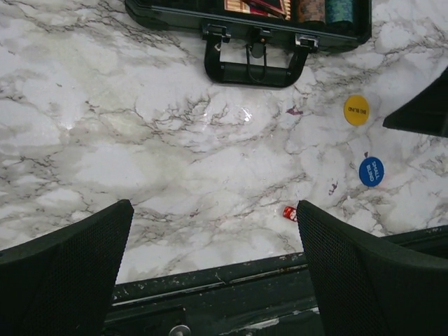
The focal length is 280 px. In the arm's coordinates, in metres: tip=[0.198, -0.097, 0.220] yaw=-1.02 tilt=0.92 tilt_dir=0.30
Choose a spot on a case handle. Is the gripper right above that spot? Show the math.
Case handle: at (226, 73)
Where the gripper would land: (169, 186)
Error right in the image: about 0.067 m
Error up in the image: about 0.143 m
Image right, in the arm's axes = (cos(yaw), sin(yaw)) = (cos(-1.02), sin(-1.02)) = (0.523, -0.852)
Image up, in the arm's axes = (-sin(yaw), cos(yaw)) = (0.852, 0.523)
Move = error right * image right + error up * image up = 0.067 * (0.523, -0.852) + 0.143 * (0.852, 0.523) = (0.157, 0.018) m
Goal = tip + move = (0.198, -0.097) + (0.157, 0.018) = (0.355, -0.079) m
Length of the move = sqrt(0.157^2 + 0.018^2) = 0.158 m
Lined up (within 0.02 m)? 0.158 >= 0.02, so no
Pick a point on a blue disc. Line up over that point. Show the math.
Blue disc: at (371, 168)
Where the gripper would land: (169, 186)
Error right in the image: about 0.320 m
Error up in the image: about 0.024 m
Image right, in the arm's axes = (cos(yaw), sin(yaw)) = (cos(-1.02), sin(-1.02)) = (0.523, -0.852)
Image up, in the arm's axes = (-sin(yaw), cos(yaw)) = (0.852, 0.523)
Move = error right * image right + error up * image up = 0.320 * (0.523, -0.852) + 0.024 * (0.852, 0.523) = (0.188, -0.260) m
Goal = tip + move = (0.198, -0.097) + (0.188, -0.260) = (0.386, -0.357) m
Length of the move = sqrt(0.188^2 + (-0.260)^2) = 0.321 m
Lined up to begin with (within 0.02 m)? 0.321 >= 0.02, so no
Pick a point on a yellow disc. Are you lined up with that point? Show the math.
Yellow disc: at (357, 111)
Where the gripper would land: (169, 186)
Error right in the image: about 0.289 m
Error up in the image: about 0.113 m
Image right, in the arm's axes = (cos(yaw), sin(yaw)) = (cos(-1.02), sin(-1.02)) = (0.523, -0.852)
Image up, in the arm's axes = (-sin(yaw), cos(yaw)) = (0.852, 0.523)
Move = error right * image right + error up * image up = 0.289 * (0.523, -0.852) + 0.113 * (0.852, 0.523) = (0.247, -0.187) m
Goal = tip + move = (0.198, -0.097) + (0.247, -0.187) = (0.445, -0.284) m
Length of the move = sqrt(0.247^2 + (-0.187)^2) = 0.310 m
Lined up (within 0.02 m)? 0.310 >= 0.02, so no
